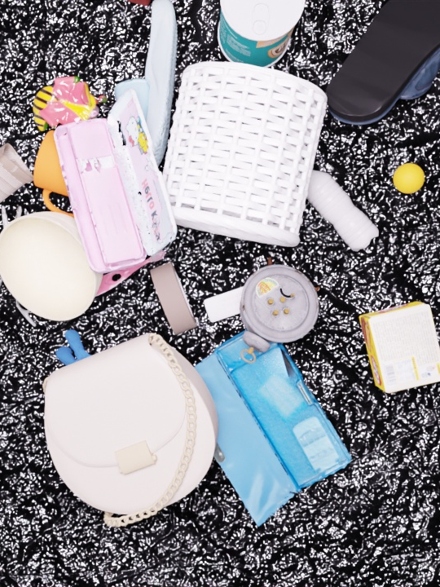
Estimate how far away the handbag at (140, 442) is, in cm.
96.1
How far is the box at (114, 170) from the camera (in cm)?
90.5
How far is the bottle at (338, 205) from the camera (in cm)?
100.9
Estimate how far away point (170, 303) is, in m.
0.985
